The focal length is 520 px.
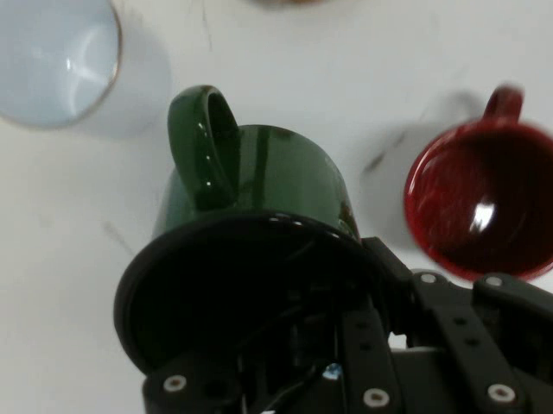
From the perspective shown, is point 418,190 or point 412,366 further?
point 418,190

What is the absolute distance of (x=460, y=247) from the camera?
1.247 ft

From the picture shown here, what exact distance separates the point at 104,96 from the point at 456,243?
28.7cm

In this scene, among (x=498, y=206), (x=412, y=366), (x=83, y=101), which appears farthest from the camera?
(x=83, y=101)

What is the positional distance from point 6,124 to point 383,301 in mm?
401

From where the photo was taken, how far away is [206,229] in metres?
0.139

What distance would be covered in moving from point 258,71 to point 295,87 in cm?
3.2

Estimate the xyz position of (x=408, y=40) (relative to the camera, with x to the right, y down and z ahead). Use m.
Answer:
(0.098, -0.124, 0.392)

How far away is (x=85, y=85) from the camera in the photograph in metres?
0.420

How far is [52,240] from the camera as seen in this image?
440mm

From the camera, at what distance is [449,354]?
109 mm

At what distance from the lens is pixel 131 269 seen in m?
0.147

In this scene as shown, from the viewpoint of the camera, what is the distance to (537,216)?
360 millimetres

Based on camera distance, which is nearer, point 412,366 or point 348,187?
point 412,366

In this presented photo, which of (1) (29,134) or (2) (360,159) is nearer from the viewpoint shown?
(2) (360,159)

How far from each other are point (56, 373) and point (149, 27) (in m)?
0.299

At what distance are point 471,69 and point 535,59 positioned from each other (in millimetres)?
44

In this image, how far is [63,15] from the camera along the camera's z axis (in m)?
0.402

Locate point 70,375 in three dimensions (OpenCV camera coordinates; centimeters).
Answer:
(-17.3, 14.2, 44.1)

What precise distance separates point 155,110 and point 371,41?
0.584 feet

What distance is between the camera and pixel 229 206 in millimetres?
144

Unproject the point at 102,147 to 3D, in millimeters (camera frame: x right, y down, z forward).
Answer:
(-144, -49, 432)

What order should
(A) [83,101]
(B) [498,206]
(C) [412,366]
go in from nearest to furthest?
1. (C) [412,366]
2. (B) [498,206]
3. (A) [83,101]
